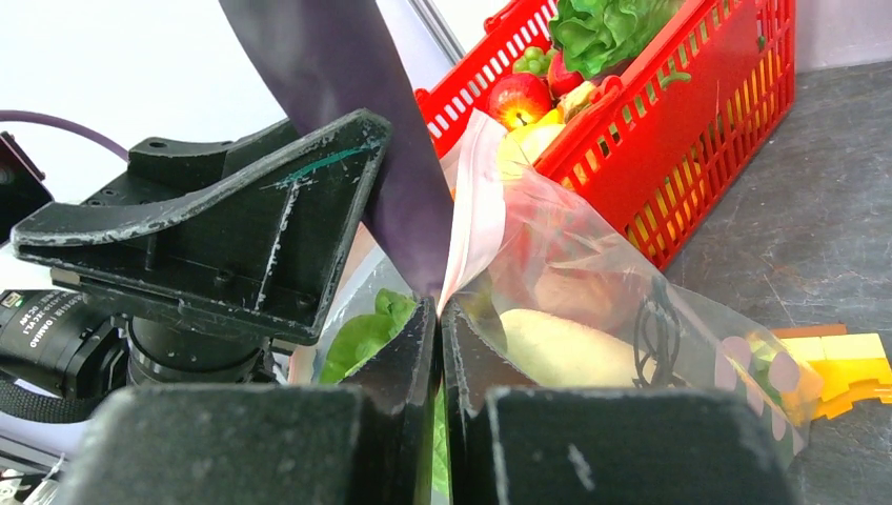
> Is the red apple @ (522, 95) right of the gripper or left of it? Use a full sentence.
The lateral correction needed for the red apple @ (522, 95) is to the right.
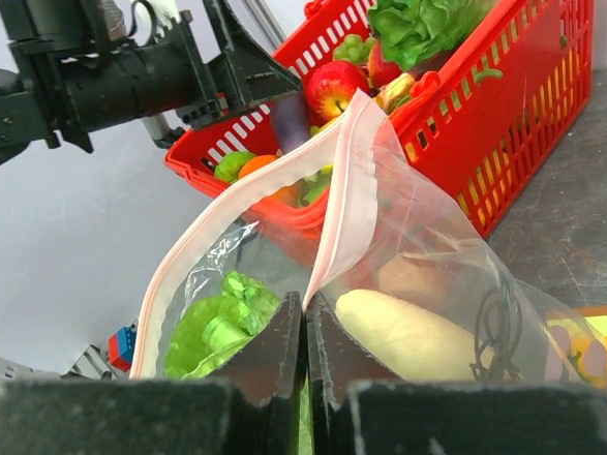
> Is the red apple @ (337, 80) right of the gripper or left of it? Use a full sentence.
The lateral correction needed for the red apple @ (337, 80) is to the right.
